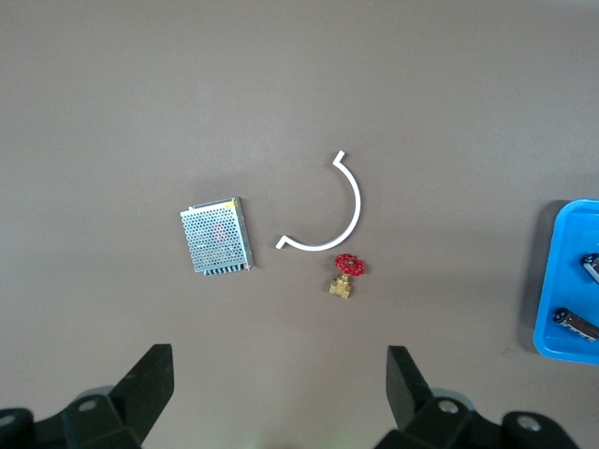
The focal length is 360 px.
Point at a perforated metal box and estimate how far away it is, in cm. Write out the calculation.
Pixel: (212, 224)
Edge pixels: (209, 203), (225, 273)
Size in pixels = sqrt((225 - 209)^2 + (273 - 203)^2) = 72 px
Physical size ≈ 12.5 cm
Distance = focal length * physical size / size in pixels = 360 * 12.5 / 72 = 62.5 cm
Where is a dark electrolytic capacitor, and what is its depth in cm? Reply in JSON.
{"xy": [564, 317], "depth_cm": 57.5}
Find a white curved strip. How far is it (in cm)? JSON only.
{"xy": [338, 164], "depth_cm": 59.9}
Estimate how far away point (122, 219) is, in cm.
68.3
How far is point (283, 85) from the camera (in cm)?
61.0
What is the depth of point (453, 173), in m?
0.596
